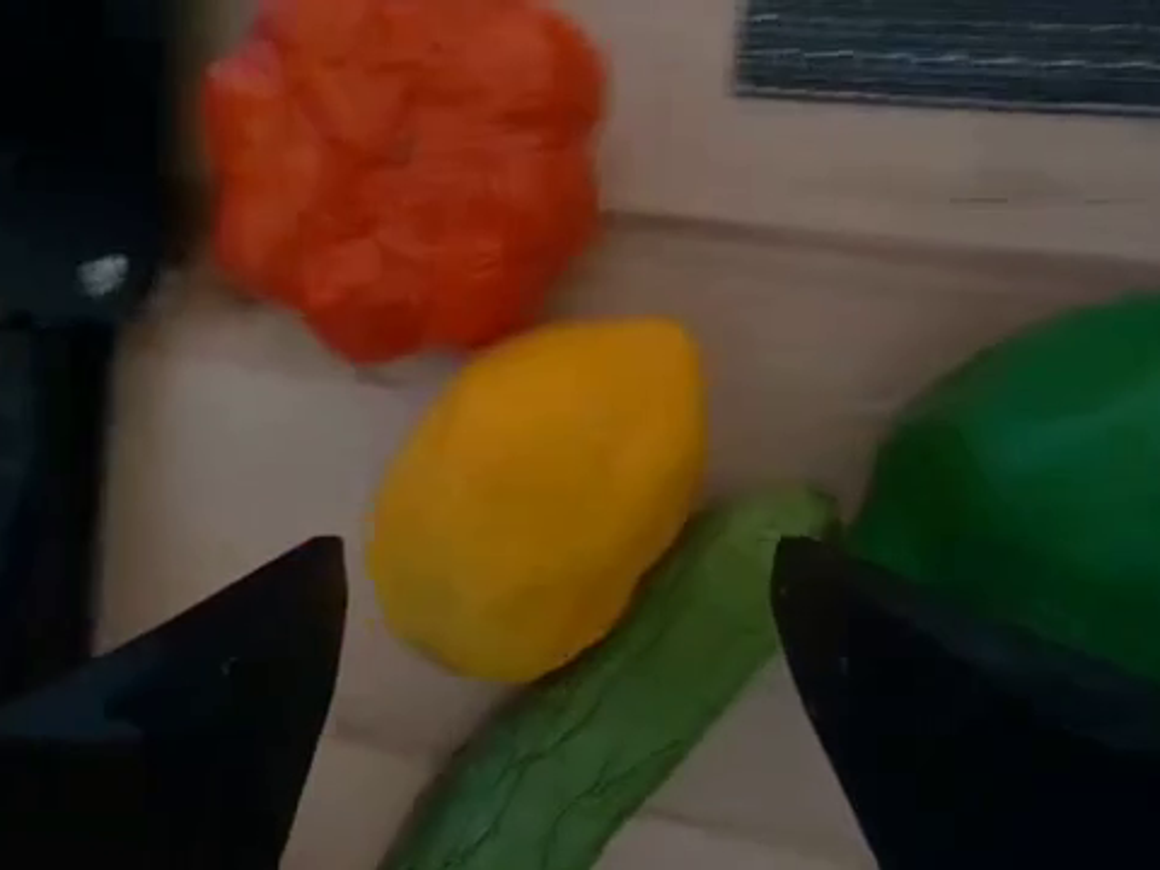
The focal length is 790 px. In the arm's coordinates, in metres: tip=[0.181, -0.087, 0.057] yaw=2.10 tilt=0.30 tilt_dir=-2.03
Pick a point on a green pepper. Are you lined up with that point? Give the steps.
Green pepper: pixel (1071, 460)
Going straight down, the gripper lands at: (583, 531)
Error right in the image: about 0.073 m
Error up in the image: about 0.015 m
Image right, in the arm's axes = (cos(yaw), sin(yaw)) = (cos(2.10), sin(2.10)) = (-0.505, 0.863)
Image up, in the arm's axes = (-sin(yaw), cos(yaw)) = (-0.863, -0.505)
Move = error right * image right + error up * image up = 0.073 * (-0.505, 0.863) + 0.015 * (-0.863, -0.505) = (-0.050, 0.055) m
Goal = tip + move = (0.181, -0.087) + (-0.050, 0.055) = (0.131, -0.032) m
Length of the move = sqrt((-0.050)^2 + 0.055^2) = 0.074 m
Lined up (within 0.02 m)? 0.074 >= 0.02, so no
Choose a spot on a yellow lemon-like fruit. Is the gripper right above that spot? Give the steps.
Yellow lemon-like fruit: pixel (535, 494)
Going straight down, the gripper lands at: (583, 531)
Error right in the image: about -0.008 m
Error up in the image: about 0.006 m
Image right, in the arm's axes = (cos(yaw), sin(yaw)) = (cos(2.10), sin(2.10)) = (-0.505, 0.863)
Image up, in the arm's axes = (-sin(yaw), cos(yaw)) = (-0.863, -0.505)
Move = error right * image right + error up * image up = -0.008 * (-0.505, 0.863) + 0.006 * (-0.863, -0.505) = (-0.001, -0.010) m
Goal = tip + move = (0.181, -0.087) + (-0.001, -0.010) = (0.180, -0.097) m
Length of the move = sqrt((-0.001)^2 + (-0.010)^2) = 0.010 m
Lined up (within 0.02 m)? 0.010 < 0.02, so yes
